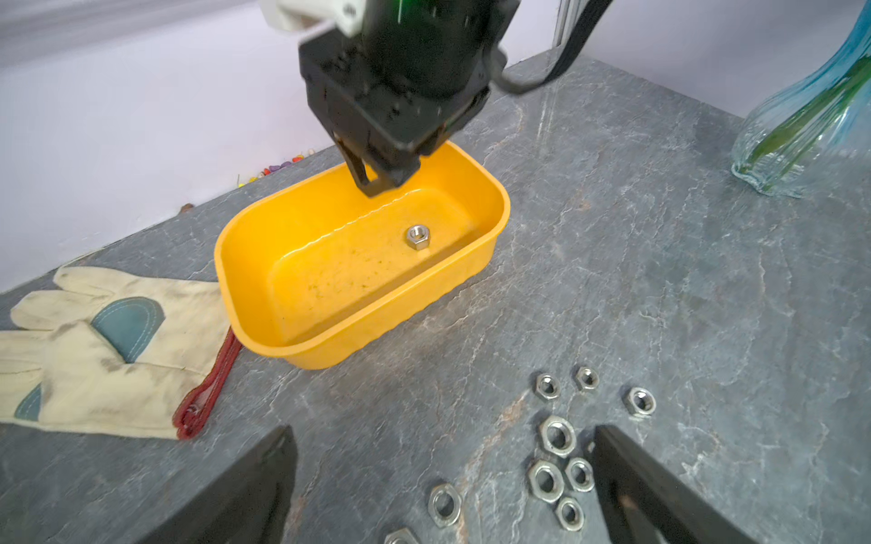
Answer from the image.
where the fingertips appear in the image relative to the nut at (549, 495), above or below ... above
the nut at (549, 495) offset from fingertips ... right by 7 centimeters / down by 13 centimeters / forward by 5 centimeters
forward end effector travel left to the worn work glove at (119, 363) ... 14 centimeters
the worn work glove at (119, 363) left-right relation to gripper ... left
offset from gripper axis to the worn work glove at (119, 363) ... left by 27 centimeters / down by 10 centimeters
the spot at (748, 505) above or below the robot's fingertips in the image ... below
